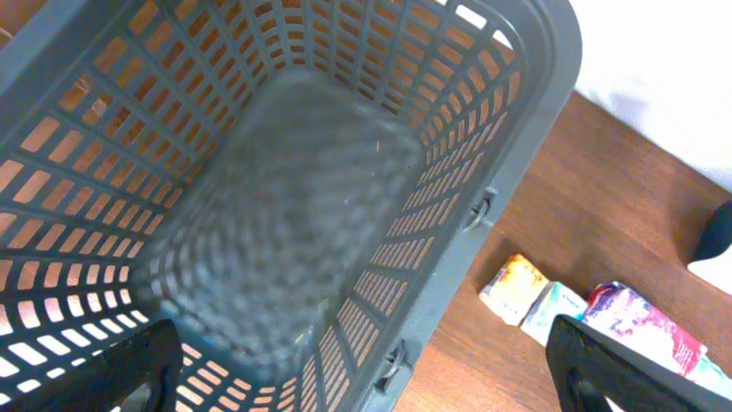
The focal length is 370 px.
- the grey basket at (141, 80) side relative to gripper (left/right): left
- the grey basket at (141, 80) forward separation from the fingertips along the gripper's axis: 24.5 centimeters
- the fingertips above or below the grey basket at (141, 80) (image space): below
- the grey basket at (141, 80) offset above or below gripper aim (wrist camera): 3.2 centimeters up
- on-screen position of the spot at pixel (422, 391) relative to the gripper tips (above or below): below
